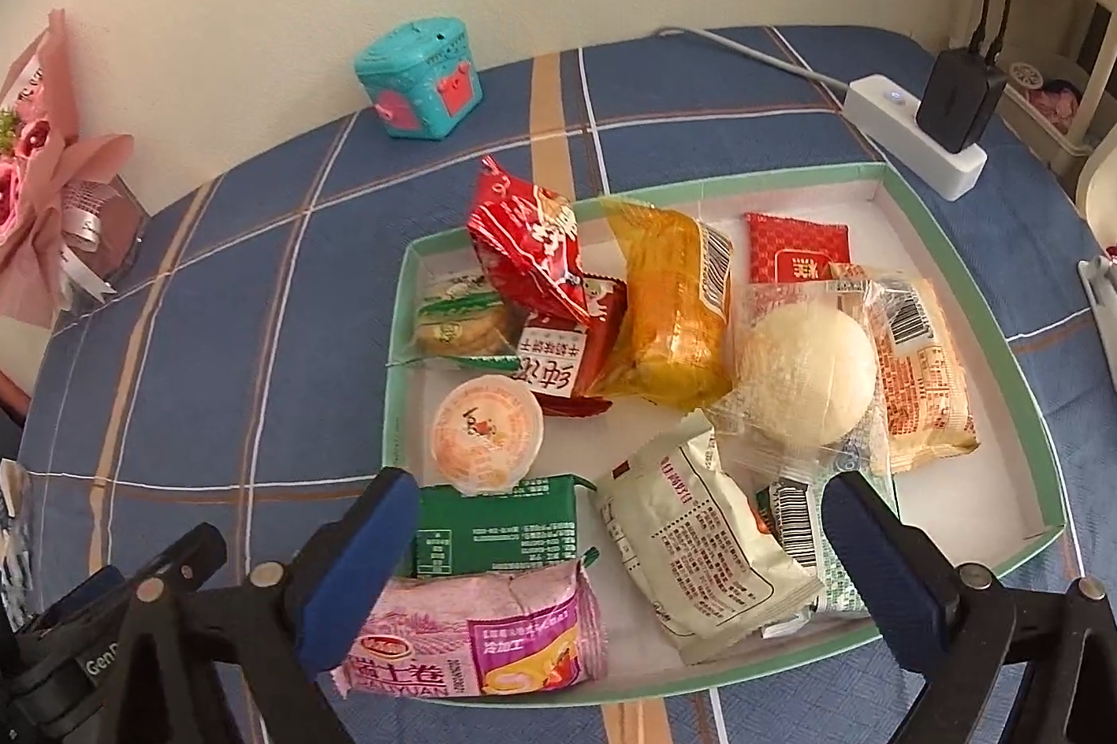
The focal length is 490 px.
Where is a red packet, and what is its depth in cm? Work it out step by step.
Pixel: (522, 228)
Opposite edges: (475, 249), (576, 234)
Size in pixels = sqrt((576 - 475)^2 + (249 - 234)^2) = 102 px
Real size ≈ 4.4 cm
Distance = focal length * real size / size in pixels = 490 * 4.4 / 102 = 21.1 cm
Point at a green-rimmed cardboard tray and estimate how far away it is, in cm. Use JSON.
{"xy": [991, 505], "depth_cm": 17.0}
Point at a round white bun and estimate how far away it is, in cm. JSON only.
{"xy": [806, 366], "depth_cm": 16.4}
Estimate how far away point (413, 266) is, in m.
0.26
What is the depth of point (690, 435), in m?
0.17
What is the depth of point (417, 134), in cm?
35.9
